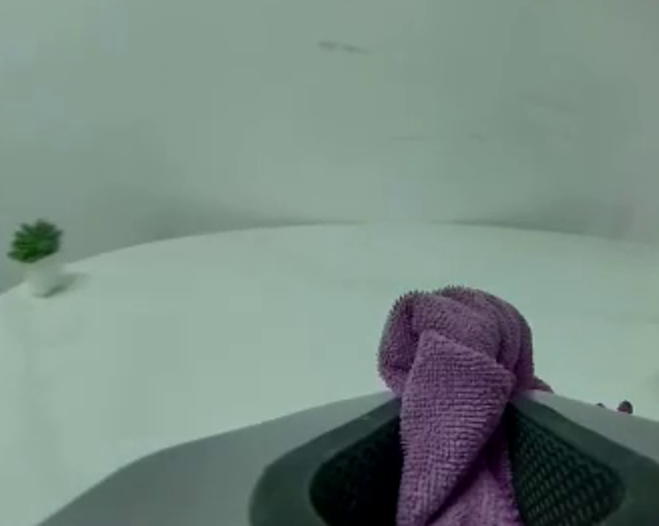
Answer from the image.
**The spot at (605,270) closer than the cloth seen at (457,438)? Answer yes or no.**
no

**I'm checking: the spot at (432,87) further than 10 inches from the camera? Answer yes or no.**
yes

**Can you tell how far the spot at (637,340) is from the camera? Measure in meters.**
0.192 meters

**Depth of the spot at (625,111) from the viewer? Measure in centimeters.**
41.6 centimeters

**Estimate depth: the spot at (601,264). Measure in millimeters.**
349 millimeters

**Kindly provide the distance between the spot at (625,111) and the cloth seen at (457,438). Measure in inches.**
31.9 inches

